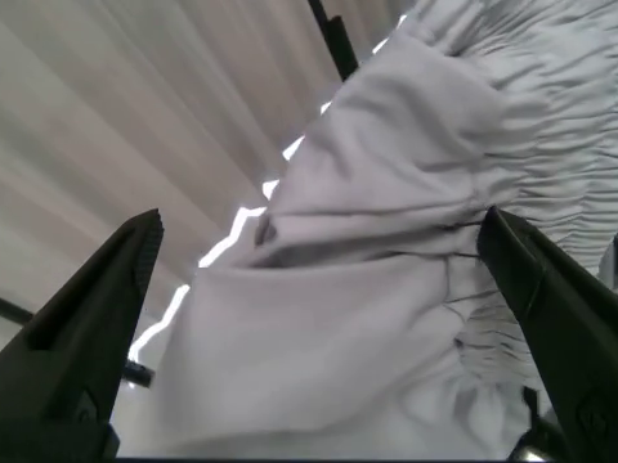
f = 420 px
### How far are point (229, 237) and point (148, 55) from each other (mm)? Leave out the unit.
713

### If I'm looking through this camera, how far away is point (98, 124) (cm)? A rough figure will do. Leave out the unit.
113

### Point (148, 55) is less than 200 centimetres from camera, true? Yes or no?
Yes.

